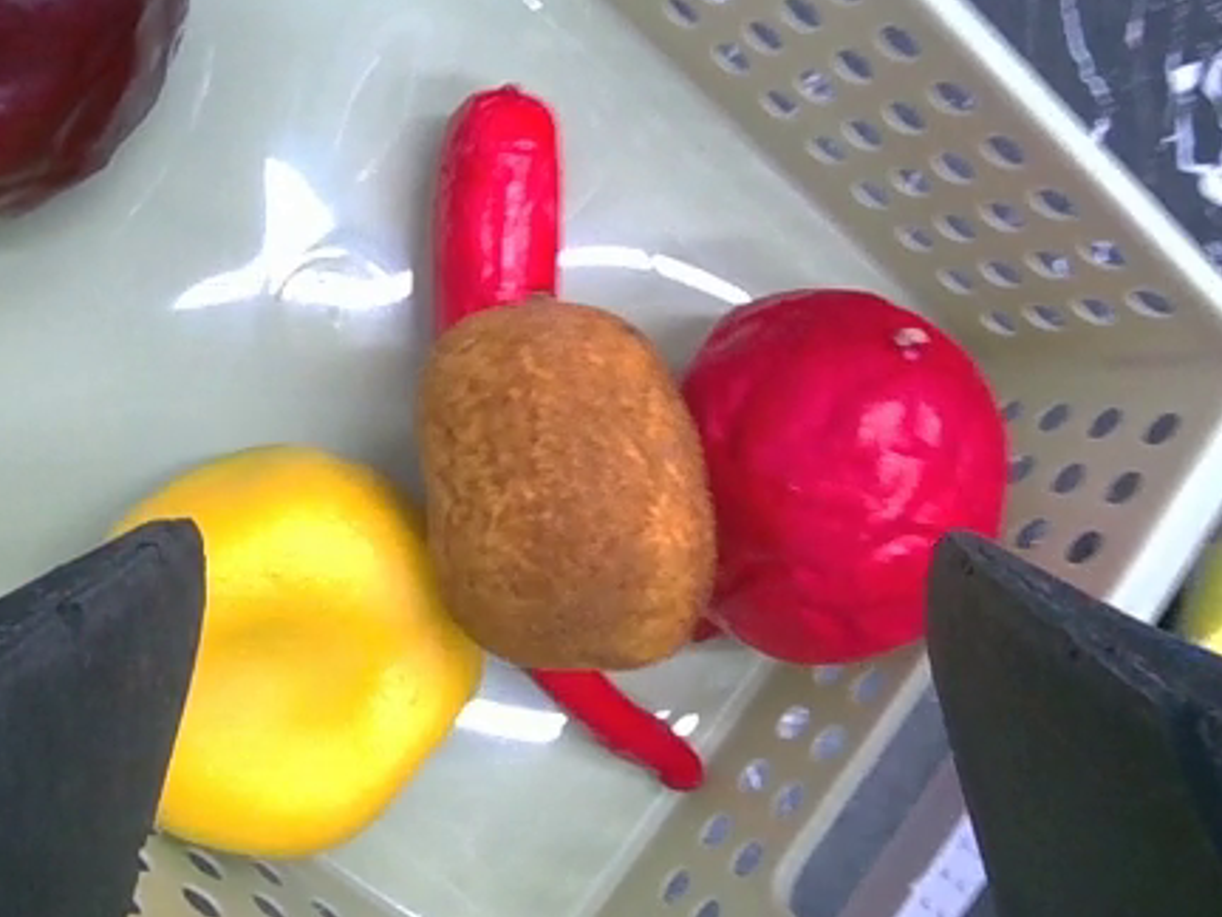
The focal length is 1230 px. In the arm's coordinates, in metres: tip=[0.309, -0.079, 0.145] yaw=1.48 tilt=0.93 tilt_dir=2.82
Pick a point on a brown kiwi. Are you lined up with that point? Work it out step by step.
Brown kiwi: at (569, 522)
Spot straight below the gripper: (466, 522)
Offset right in the image ≈ 0.016 m
Offset up in the image ≈ 0.000 m
Image right, in the arm's axes = (cos(yaw), sin(yaw)) = (cos(1.48), sin(1.48)) = (0.091, 0.996)
Image up, in the arm's axes = (-sin(yaw), cos(yaw)) = (-0.996, 0.091)
Move = offset right · image right + offset up · image up = 0.016 · (0.091, 0.996) + 0.000 · (-0.996, 0.091) = (0.001, 0.016) m
Goal = tip + move = (0.309, -0.079) + (0.001, 0.016) = (0.310, -0.063) m
Distance to move = √(0.001² + 0.016²) = 0.016 m
Lined up (within 0.02 m)? 0.016 < 0.02, so yes
